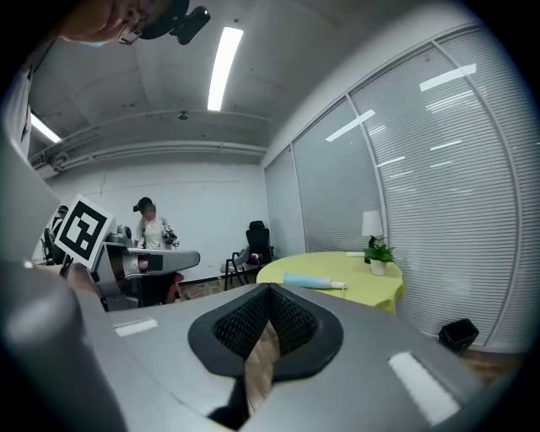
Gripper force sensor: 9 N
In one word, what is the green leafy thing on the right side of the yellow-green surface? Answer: Plant
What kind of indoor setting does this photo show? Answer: An office or lab room
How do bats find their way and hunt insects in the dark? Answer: Most of them use echolocation, making high-pitched calls and listening for the echoes.
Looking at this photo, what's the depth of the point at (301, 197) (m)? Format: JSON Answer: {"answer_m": 1.82}
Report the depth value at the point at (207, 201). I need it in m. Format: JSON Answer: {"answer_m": 2.51}
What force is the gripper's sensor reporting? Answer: 9 N
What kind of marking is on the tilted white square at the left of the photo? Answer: A black-and-white fiducial marker
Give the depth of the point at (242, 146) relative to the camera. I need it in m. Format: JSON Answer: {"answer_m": 2.38}
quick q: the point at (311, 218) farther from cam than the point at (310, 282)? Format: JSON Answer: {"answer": true}
